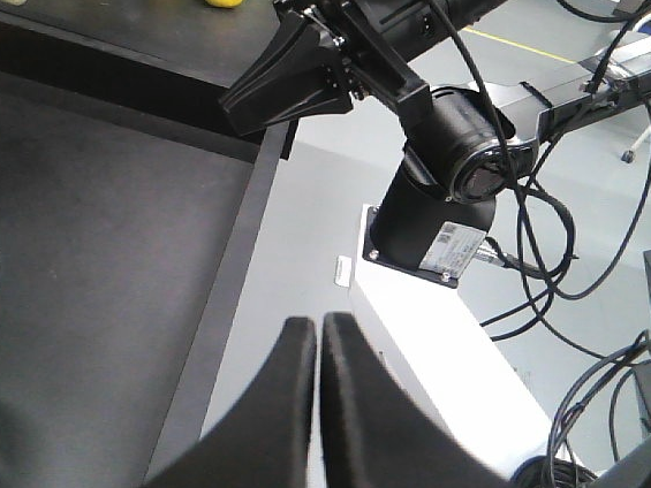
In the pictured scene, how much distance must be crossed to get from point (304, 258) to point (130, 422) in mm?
1232

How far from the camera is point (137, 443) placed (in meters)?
0.42

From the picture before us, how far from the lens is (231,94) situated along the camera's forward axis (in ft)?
1.10

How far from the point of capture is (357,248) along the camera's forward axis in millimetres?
532

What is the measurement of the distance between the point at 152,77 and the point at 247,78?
41.5 cm

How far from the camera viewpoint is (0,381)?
429mm

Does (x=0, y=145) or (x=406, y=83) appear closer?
(x=406, y=83)

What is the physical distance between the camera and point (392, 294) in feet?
1.61

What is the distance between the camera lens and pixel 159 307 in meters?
0.52

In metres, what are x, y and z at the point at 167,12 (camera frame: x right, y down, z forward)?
(-0.273, -0.403, 0.968)

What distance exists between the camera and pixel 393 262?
0.52 meters

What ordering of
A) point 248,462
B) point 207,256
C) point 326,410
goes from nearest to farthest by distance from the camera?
point 248,462 → point 326,410 → point 207,256

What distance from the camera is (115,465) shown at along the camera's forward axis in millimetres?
408

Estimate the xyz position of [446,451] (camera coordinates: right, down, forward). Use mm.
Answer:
(15, 26, 72)

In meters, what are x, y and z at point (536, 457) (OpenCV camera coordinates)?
(0.147, 0.149, 0.410)

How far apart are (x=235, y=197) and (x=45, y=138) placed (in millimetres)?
229

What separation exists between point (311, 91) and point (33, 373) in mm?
302

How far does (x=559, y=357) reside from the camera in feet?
5.49

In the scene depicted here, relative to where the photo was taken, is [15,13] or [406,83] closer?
[406,83]

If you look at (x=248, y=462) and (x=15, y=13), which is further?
(x=15, y=13)

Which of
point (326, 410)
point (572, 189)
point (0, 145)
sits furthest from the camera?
point (572, 189)

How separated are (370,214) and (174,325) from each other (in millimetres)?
213

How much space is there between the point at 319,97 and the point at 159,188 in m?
0.34
